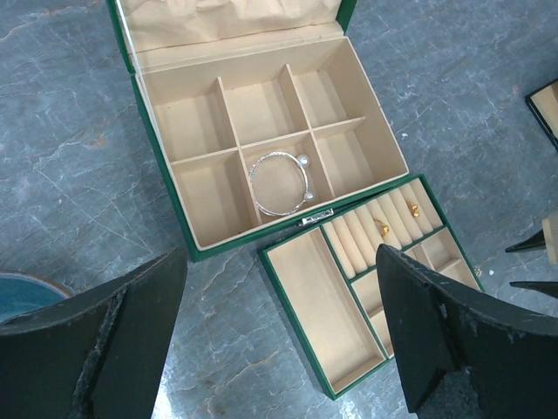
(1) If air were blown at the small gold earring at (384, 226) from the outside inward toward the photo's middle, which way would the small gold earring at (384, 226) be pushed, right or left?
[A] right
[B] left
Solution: B
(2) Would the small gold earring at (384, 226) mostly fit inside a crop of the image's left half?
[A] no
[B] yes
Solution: A
